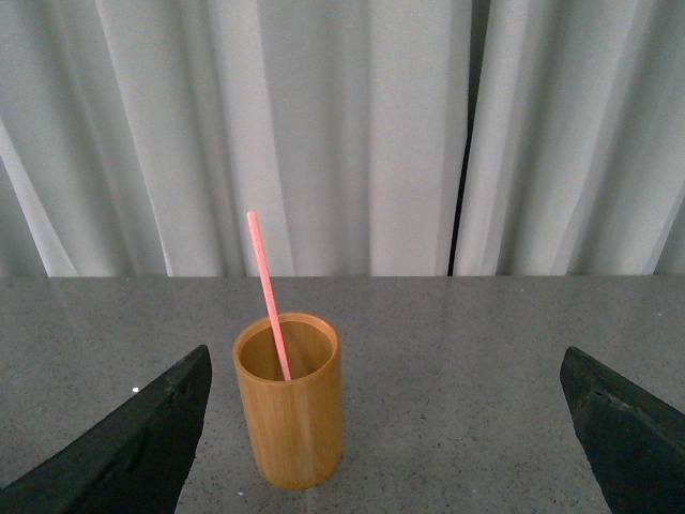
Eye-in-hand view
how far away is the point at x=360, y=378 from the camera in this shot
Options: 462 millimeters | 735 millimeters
462 millimeters
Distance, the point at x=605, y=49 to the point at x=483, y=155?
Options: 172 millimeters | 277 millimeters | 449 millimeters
172 millimeters
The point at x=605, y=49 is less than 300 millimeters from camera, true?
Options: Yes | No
No
